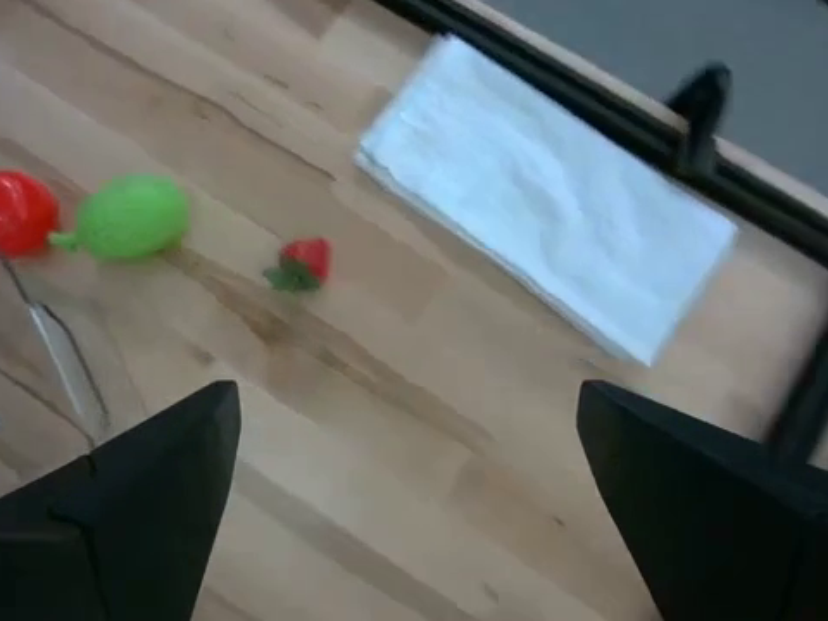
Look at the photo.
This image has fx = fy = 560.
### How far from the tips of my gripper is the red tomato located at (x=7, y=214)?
341 millimeters

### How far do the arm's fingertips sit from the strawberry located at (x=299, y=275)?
252 millimeters

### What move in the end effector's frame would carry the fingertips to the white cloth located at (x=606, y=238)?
right 144 millimeters, then down 31 millimeters, then forward 269 millimeters

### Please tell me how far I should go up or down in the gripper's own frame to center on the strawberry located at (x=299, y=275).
down 48 millimeters

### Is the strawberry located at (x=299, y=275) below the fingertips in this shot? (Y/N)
N

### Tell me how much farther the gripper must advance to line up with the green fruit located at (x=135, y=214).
243 millimeters

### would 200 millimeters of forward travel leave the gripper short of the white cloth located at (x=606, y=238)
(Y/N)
Y

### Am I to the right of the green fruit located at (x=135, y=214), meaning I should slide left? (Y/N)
Y

